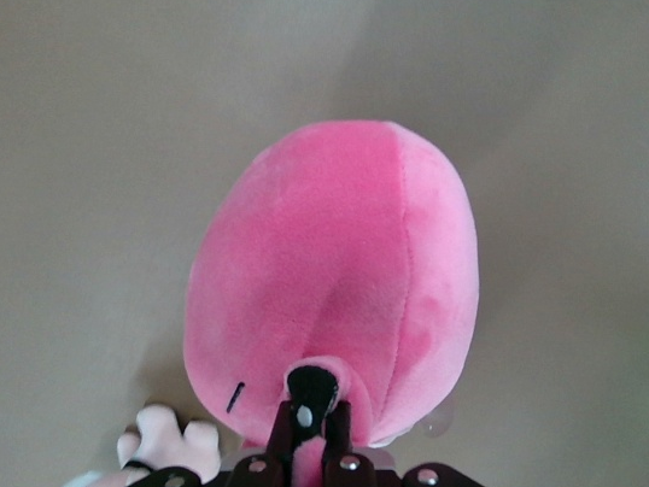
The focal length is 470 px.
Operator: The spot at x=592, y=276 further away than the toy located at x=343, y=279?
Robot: yes
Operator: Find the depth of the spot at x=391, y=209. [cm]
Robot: 17.2 cm from the camera.
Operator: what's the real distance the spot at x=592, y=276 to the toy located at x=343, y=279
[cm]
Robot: About 41.1 cm, straight-line.
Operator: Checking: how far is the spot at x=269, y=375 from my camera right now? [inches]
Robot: About 6.4 in from the camera.
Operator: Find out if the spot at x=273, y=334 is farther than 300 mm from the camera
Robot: no
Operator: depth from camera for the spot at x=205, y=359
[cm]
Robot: That's 17.2 cm.
